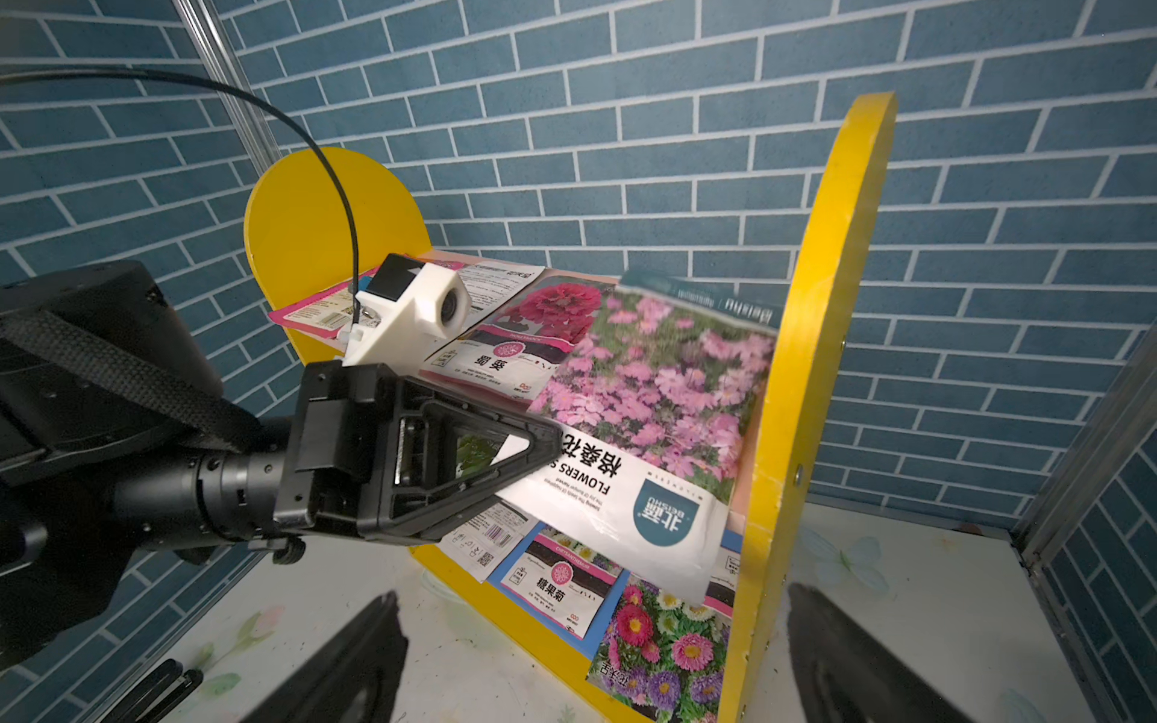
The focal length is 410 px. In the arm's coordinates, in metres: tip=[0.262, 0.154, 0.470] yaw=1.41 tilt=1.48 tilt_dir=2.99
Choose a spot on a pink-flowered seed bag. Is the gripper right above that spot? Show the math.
Pink-flowered seed bag: pixel (657, 387)
Spot straight below the gripper: below the picture
Gap right in the picture ≈ 0.035 m
Gap up in the picture ≈ 0.131 m
Picture right, in the arm's axes = (cos(yaw), sin(yaw)) = (cos(1.41), sin(1.41)) = (0.160, 0.987)
Picture up, in the arm's axes = (-sin(yaw), cos(yaw)) = (-0.987, 0.160)
Move = gap right · picture right + gap up · picture up = 0.035 · (0.160, 0.987) + 0.131 · (-0.987, 0.160) = (-0.124, 0.056) m
Goal = tip + move = (0.262, 0.154) + (-0.124, 0.056) = (0.138, 0.210) m
Distance to move = √((-0.124)² + 0.056²) = 0.136 m
Lined up (within 0.02 m)? 0.136 ≥ 0.02, so no
